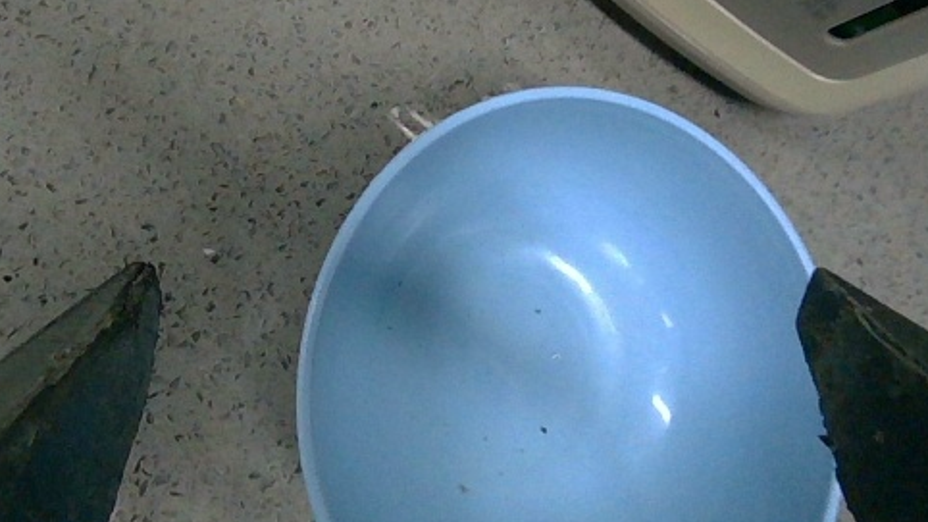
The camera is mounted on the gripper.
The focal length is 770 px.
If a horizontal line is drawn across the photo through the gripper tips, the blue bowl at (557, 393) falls below it.
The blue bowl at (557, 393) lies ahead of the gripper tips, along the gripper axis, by 7.5 cm.
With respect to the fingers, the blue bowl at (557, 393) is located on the right.
